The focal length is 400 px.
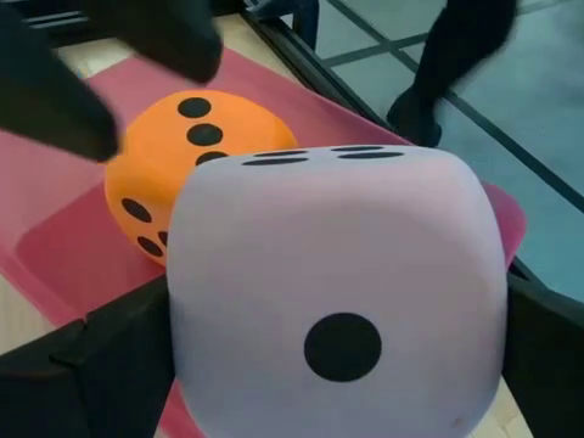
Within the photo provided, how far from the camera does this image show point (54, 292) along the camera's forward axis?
229mm

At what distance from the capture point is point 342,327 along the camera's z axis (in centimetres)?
8.2

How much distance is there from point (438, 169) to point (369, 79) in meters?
1.825

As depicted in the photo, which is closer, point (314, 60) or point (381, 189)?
point (381, 189)

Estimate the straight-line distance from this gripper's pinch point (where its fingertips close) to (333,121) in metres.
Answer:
0.173

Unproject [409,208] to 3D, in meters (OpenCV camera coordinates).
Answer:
(0.024, -0.002, 0.080)

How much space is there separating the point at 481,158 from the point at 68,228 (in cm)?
155.0

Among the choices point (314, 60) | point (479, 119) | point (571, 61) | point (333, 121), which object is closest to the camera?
point (333, 121)

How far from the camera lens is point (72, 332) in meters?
0.070

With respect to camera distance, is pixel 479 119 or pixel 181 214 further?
pixel 479 119

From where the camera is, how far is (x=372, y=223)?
80 mm

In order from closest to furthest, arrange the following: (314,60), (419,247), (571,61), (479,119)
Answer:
(419,247)
(314,60)
(479,119)
(571,61)

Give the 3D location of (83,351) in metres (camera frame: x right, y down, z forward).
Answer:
(-0.033, 0.021, 0.064)

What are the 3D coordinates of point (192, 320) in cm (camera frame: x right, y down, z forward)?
(-2.1, 2.2, 8.5)

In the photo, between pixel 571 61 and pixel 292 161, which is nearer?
pixel 292 161

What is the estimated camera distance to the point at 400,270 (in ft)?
0.265

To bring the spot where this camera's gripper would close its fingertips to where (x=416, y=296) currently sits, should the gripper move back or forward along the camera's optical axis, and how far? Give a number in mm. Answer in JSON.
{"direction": "back", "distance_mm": 28}

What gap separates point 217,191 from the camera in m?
0.086

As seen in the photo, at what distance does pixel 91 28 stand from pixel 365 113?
272 millimetres

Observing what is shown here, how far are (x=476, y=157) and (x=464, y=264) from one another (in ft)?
5.252

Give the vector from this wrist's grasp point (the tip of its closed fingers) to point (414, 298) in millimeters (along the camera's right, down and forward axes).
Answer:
(13, -2, -28)

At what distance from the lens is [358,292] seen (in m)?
0.081

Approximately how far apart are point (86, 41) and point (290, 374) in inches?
15.94

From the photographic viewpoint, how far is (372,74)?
1.797 m

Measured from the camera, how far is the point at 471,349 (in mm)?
83

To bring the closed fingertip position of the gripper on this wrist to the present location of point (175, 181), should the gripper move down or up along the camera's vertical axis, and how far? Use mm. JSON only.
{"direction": "up", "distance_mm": 35}
